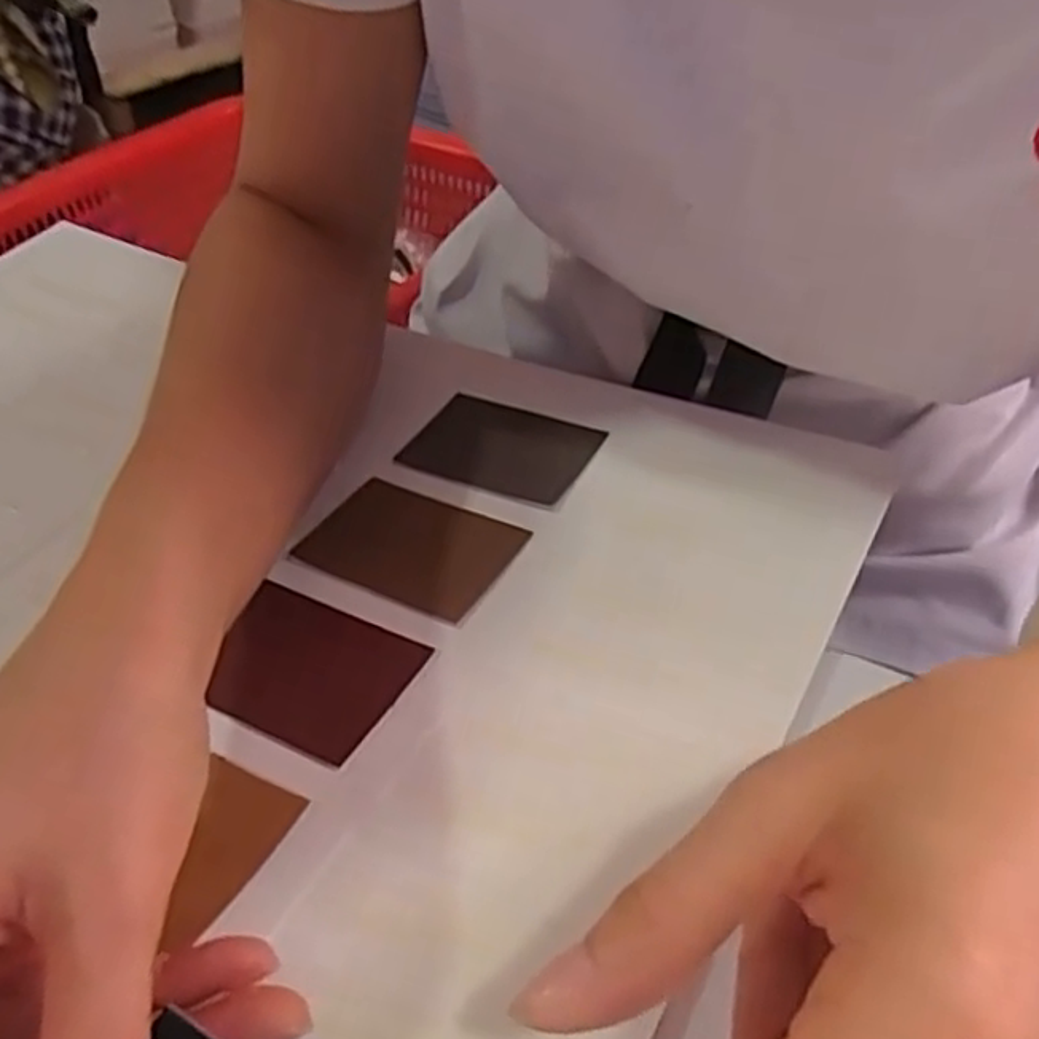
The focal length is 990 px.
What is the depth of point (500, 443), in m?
0.371
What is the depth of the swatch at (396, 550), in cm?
33.6
